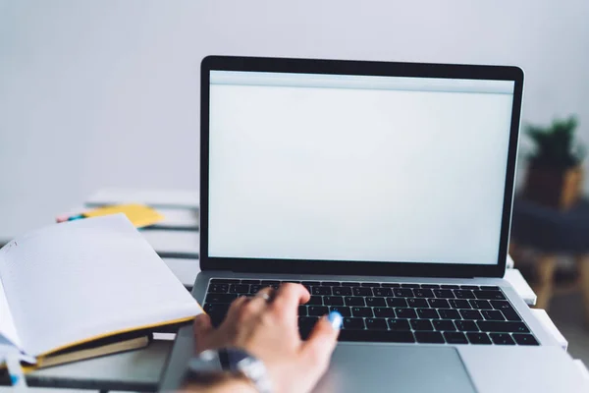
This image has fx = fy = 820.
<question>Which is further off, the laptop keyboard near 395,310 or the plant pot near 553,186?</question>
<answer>plant pot</answer>
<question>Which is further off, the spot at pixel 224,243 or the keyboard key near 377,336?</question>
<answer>spot at pixel 224,243</answer>
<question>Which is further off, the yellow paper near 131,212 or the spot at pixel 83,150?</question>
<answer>spot at pixel 83,150</answer>
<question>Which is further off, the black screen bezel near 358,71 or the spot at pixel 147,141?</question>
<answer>spot at pixel 147,141</answer>
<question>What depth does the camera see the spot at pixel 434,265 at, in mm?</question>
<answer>783</answer>
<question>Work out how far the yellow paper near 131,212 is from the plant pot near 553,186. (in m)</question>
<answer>0.926</answer>
